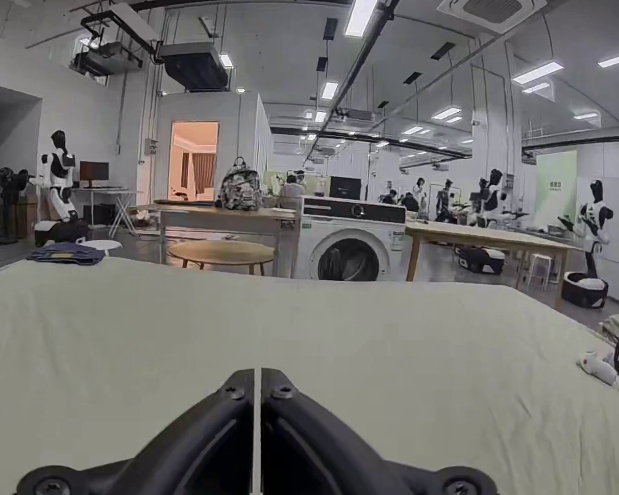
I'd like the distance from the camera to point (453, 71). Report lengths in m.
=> The depth is 5.858 m.
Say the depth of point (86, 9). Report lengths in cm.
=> Point (86, 9) sits about 268.1 cm away.
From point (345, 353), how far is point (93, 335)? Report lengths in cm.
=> It comes to 49.7 cm.
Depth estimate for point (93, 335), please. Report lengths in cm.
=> The camera is 42.9 cm from point (93, 335).
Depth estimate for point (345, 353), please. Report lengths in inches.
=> Roughly 22.0 in from the viewpoint.
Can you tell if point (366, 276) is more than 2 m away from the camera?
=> No.
